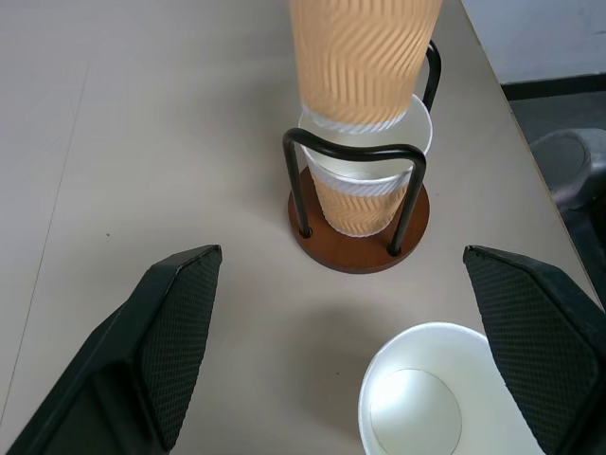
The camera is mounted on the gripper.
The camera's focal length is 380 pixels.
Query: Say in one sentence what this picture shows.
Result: A gripper's view of a pale tabletop with a white cup in front and tan ribbed cups at a small wire holder behind it.
Query: Estimate the camera's range to the surface at column 216, row 282. I need it in centimetres. Round it.
Result: Looks like 10cm.
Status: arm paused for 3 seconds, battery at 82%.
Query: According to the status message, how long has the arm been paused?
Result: The arm has been paused for 3 seconds.
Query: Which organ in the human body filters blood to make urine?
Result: The kidney filters blood to make urine.
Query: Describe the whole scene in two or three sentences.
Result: On a pale table, a tan ribbed cup sits inside a holder with dark wire loops and a round brown base, with another tan ribbed cup directly above it. A plain white cup is in the foreground at the lower right. Two dark gripper fingers with textured pads reach in from the lower left and right.
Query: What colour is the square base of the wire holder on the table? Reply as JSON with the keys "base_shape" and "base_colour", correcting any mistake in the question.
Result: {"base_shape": "round, not square", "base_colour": "reddish brown"}
